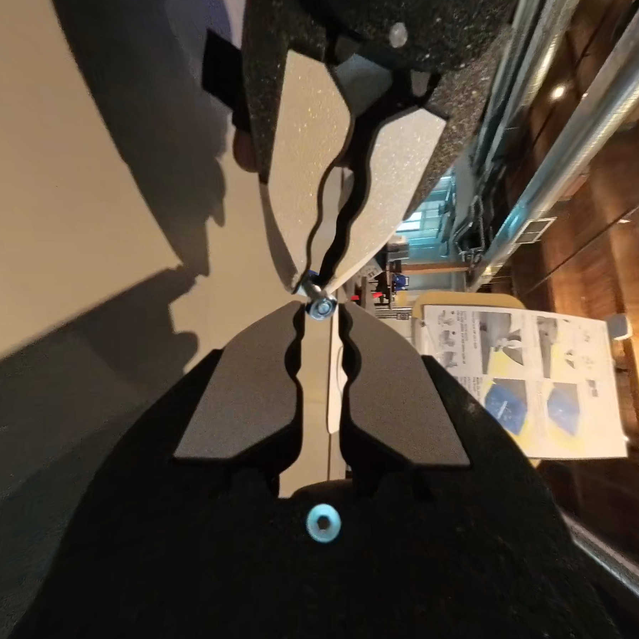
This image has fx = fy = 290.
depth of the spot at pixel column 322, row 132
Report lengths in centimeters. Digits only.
10.6
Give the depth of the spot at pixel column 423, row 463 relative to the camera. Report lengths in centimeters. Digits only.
6.1
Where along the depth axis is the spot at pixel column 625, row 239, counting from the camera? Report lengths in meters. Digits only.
2.958
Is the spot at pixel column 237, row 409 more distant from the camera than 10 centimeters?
no
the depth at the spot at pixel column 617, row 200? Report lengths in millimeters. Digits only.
3067
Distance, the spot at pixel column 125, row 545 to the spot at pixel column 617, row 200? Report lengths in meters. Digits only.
4.625
